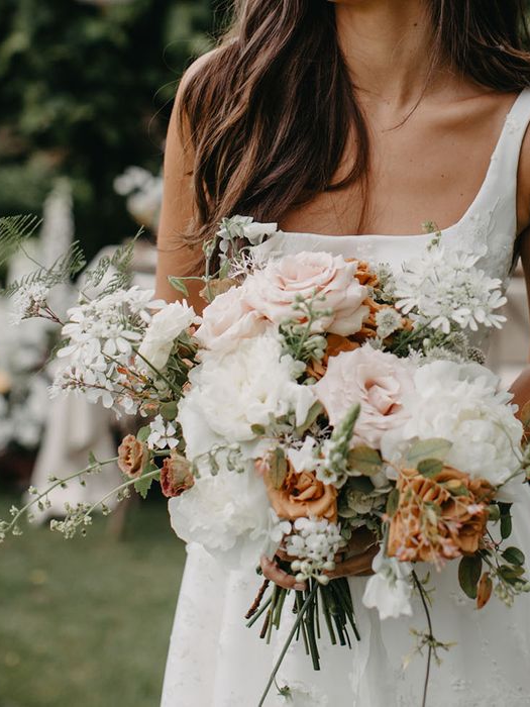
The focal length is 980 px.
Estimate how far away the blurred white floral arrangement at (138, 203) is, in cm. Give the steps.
Opposite edges: (140, 167), (140, 225)
True span ≈ 29.8 cm
Span in pixels = 225 − 167 = 58 px
Distance from the camera = focal length × true span / span in pixels = 980 × 29.8 / 58 = 503.5 cm
